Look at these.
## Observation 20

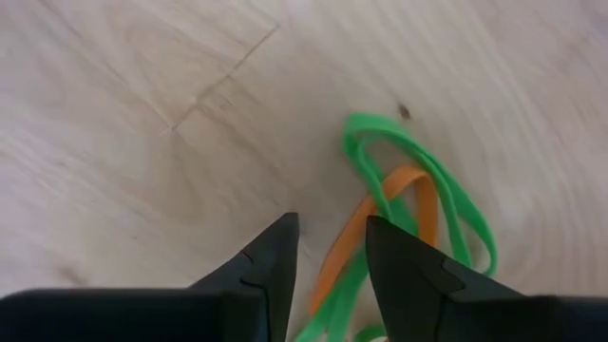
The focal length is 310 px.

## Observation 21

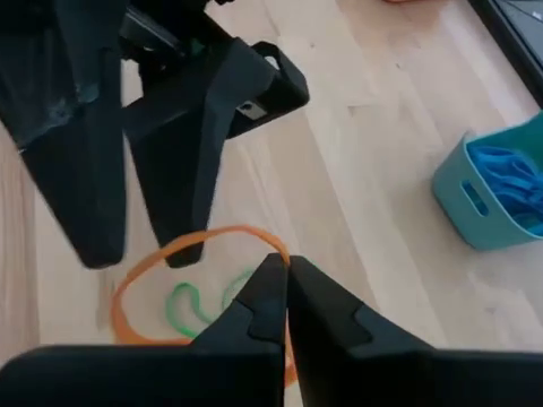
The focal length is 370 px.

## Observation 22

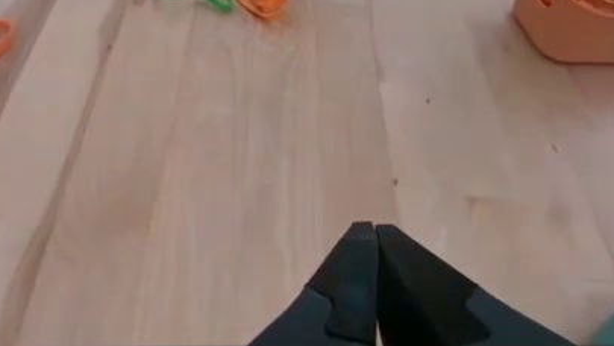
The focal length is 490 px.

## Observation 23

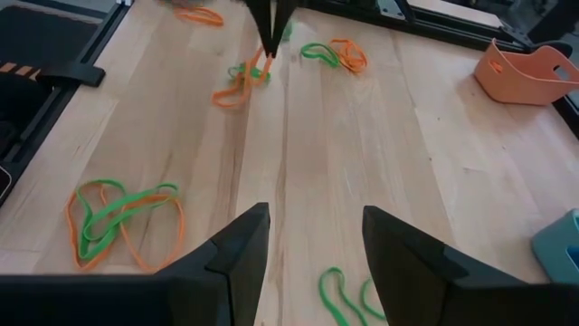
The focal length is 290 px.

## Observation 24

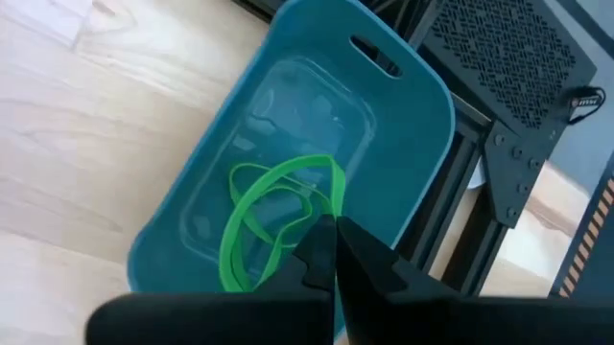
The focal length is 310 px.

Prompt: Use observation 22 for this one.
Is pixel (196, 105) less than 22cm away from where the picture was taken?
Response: no

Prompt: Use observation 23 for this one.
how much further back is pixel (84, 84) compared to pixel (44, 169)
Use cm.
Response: 6.0cm

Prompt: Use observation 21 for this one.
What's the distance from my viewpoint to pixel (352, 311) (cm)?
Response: 7.1cm

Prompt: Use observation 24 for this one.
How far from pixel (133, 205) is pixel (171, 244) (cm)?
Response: 2.9cm

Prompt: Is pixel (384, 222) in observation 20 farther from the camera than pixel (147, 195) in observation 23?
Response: no

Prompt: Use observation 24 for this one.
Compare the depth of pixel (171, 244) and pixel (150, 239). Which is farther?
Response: pixel (171, 244)

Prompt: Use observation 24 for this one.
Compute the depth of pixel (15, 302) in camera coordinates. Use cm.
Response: 15.5cm

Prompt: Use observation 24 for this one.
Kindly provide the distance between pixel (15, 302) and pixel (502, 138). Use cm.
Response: 30.4cm

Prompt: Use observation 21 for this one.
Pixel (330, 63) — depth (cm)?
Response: 39.1cm

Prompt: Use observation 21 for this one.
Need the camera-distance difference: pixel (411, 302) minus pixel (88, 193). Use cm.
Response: 21.2cm

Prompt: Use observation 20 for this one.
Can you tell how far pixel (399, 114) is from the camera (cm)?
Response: 9.8cm

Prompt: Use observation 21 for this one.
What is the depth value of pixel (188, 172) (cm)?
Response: 11.5cm

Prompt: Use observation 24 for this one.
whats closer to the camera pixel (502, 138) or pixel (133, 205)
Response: pixel (133, 205)

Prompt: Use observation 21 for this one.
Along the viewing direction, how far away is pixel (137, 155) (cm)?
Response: 13.1cm

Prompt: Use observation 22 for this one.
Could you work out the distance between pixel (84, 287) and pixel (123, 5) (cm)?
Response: 21.7cm

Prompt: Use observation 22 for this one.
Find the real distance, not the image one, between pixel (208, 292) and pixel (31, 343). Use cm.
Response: 7.8cm

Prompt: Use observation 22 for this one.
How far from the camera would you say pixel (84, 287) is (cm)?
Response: 23.7cm

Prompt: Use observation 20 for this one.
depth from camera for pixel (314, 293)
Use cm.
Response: 11.1cm

